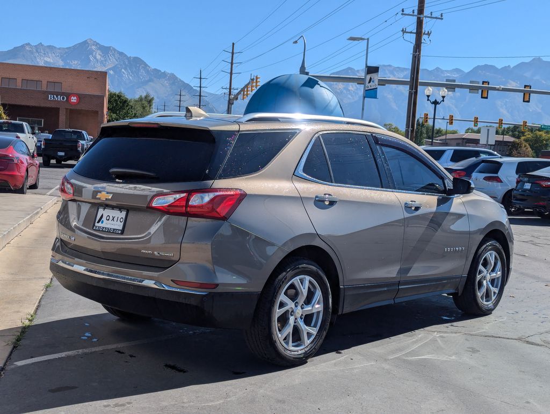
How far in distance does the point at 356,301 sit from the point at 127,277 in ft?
6.05

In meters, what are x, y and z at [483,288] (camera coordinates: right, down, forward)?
(2.13, 0.83, 6.46)

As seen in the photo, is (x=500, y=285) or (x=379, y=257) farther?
(x=500, y=285)

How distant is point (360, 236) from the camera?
499 centimetres

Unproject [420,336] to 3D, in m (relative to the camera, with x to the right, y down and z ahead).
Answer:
(1.30, 1.16, 5.67)

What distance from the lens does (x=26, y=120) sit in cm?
6688

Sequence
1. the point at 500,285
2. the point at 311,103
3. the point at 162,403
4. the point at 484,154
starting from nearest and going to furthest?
the point at 162,403 < the point at 500,285 < the point at 311,103 < the point at 484,154

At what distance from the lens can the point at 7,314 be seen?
5672 mm

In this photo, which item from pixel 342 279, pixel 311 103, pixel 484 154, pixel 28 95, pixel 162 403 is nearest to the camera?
pixel 162 403

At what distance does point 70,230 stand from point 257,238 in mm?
1526

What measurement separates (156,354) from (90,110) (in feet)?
216

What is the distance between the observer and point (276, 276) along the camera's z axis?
4418 millimetres

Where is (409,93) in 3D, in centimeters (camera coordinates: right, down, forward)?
(649, -550, 3052)

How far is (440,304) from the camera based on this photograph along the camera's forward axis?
7.09 m

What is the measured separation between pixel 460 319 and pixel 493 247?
0.84 meters

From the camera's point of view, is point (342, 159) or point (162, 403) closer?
point (162, 403)

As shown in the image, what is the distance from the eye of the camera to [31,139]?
26703mm

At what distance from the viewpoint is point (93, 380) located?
13.8 ft

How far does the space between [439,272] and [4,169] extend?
1218 cm

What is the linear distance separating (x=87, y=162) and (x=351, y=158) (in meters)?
2.10

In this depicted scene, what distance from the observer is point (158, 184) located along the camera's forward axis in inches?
167

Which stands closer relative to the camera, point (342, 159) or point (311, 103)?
point (342, 159)

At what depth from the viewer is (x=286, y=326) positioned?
14.9ft
